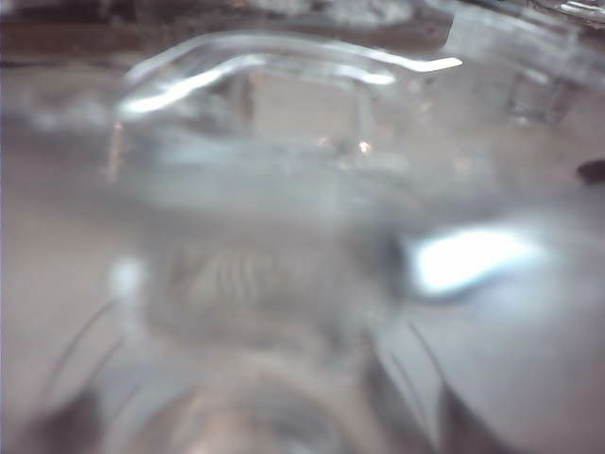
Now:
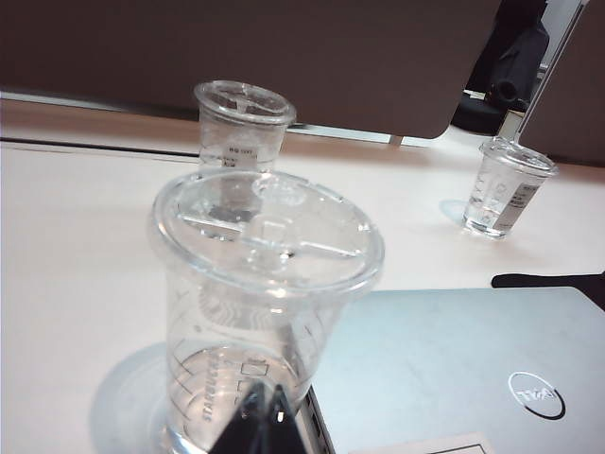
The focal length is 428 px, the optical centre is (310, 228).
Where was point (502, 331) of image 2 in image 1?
out of view
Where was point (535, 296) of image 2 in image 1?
out of view
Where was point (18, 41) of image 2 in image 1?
out of view
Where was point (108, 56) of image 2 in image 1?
out of view
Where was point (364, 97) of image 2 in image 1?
out of view
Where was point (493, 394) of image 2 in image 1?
out of view
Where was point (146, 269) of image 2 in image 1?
[95, 245]
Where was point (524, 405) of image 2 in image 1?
out of view
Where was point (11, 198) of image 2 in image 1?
out of view
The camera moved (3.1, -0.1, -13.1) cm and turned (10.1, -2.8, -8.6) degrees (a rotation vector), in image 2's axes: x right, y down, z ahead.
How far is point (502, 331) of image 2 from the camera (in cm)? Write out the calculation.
Same point in image 1: out of view, so can't triangulate
Estimated depth ≈ 36.3 cm
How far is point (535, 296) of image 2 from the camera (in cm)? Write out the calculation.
Same point in image 1: out of view, so can't triangulate
Estimated depth ≈ 42.4 cm
